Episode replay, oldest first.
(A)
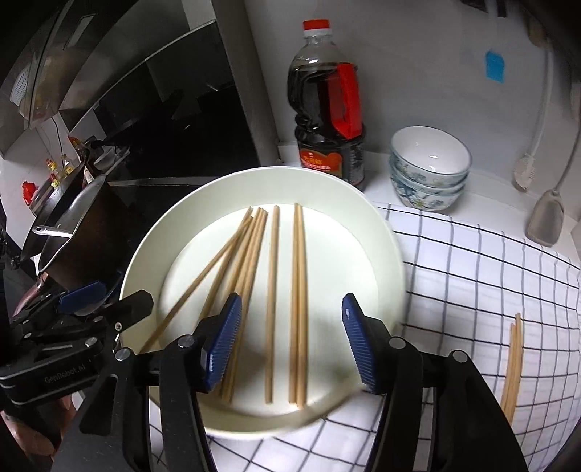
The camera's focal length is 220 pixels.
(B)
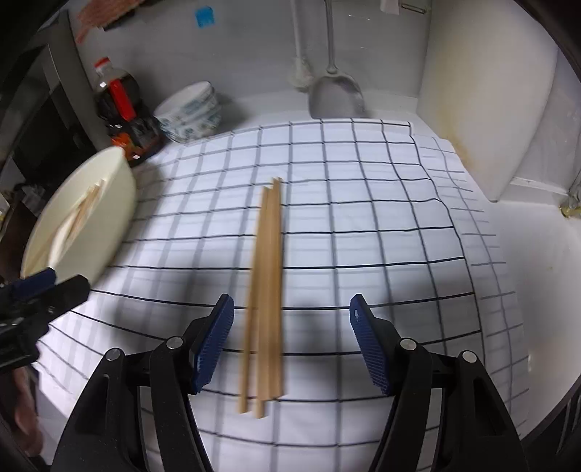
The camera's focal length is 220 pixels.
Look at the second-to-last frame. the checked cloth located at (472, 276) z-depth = 0.214m
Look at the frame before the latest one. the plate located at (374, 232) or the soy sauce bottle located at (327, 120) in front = the plate
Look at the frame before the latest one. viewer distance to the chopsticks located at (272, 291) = 0.232m
